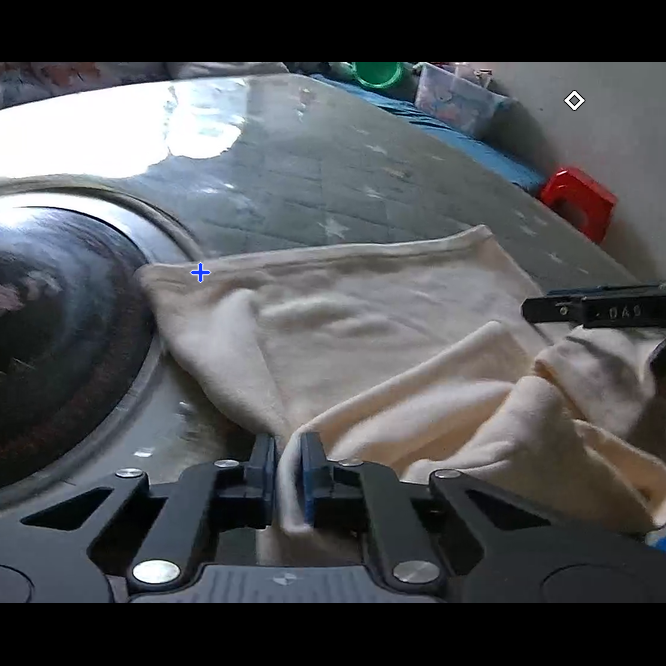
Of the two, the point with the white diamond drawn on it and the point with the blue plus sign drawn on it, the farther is the point with the white diamond drawn on it.
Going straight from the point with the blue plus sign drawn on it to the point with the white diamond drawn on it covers 204 cm.
